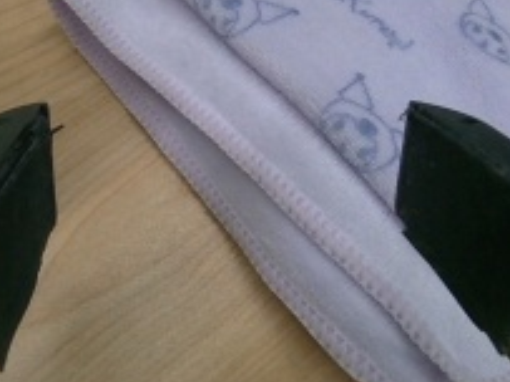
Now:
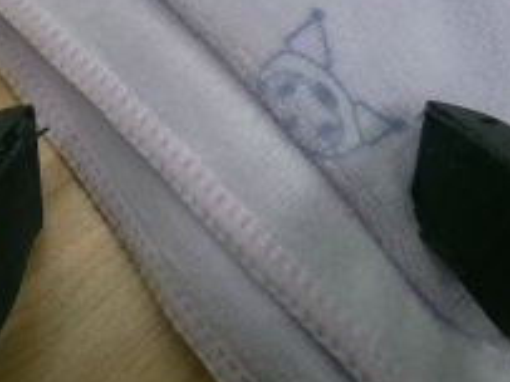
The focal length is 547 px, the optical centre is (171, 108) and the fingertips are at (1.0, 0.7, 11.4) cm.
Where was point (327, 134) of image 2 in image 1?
[363, 155]
